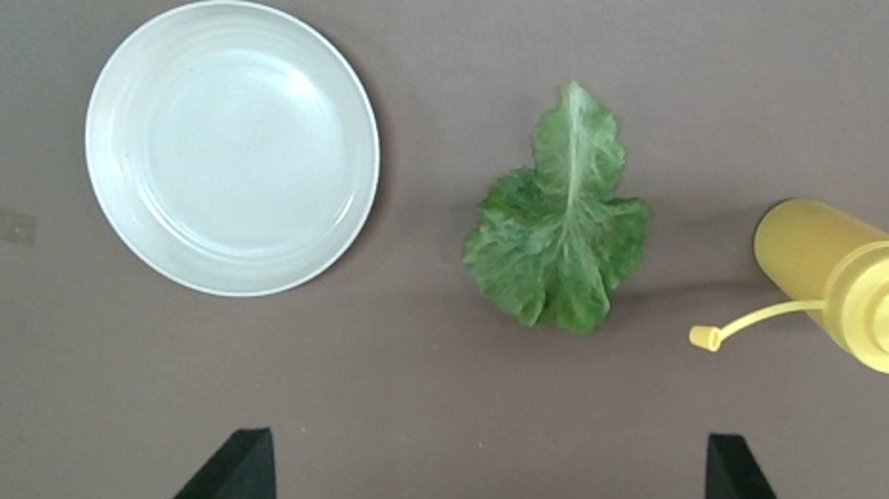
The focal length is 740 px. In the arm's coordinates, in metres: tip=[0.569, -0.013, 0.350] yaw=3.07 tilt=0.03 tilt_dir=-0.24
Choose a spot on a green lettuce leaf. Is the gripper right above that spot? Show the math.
Green lettuce leaf: at (551, 247)
Spot straight below the gripper: (538, 218)
Error right in the picture ≈ 0.008 m
Error up in the picture ≈ -0.020 m
Picture right, in the arm's axes = (cos(yaw), sin(yaw)) = (cos(3.07), sin(3.07)) = (-0.997, 0.072)
Picture up, in the arm's axes = (-sin(yaw), cos(yaw)) = (-0.072, -0.997)
Move = error right * picture right + error up * picture up = 0.008 * (-0.997, 0.072) + (-0.020) * (-0.072, -0.997) = (-0.007, 0.021) m
New position = tip + move = (0.569, -0.013) + (-0.007, 0.021) = (0.562, 0.008) m
Distance to move = sqrt((-0.007)^2 + 0.021^2) = 0.022 m
Lined up (within 0.02 m)? 0.022 >= 0.02, so no
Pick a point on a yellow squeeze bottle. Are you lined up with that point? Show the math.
Yellow squeeze bottle: at (886, 300)
Spot straight below the gripper: (538, 218)
Error right in the picture ≈ 0.168 m
Error up in the picture ≈ -0.017 m
Picture right, in the arm's axes = (cos(yaw), sin(yaw)) = (cos(3.07), sin(3.07)) = (-0.997, 0.072)
Picture up, in the arm's axes = (-sin(yaw), cos(yaw)) = (-0.072, -0.997)
Move = error right * picture right + error up * picture up = 0.168 * (-0.997, 0.072) + (-0.017) * (-0.072, -0.997) = (-0.166, 0.029) m
New position = tip + move = (0.569, -0.013) + (-0.166, 0.029) = (0.403, 0.016) m
Distance to move = sqrt((-0.166)^2 + 0.029^2) = 0.169 m
Lined up (within 0.02 m)? 0.169 >= 0.02, so no
